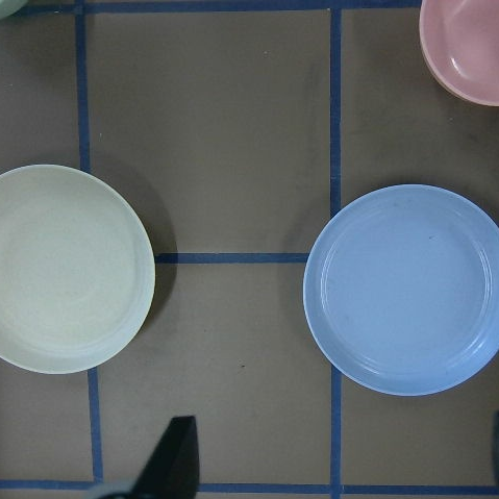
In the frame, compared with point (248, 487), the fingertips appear higher.
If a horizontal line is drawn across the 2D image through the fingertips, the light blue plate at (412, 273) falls above it.
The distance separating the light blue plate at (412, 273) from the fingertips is 33.1cm.
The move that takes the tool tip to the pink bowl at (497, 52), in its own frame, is 16.7cm to the right, 21.0cm up and 32.2cm forward.
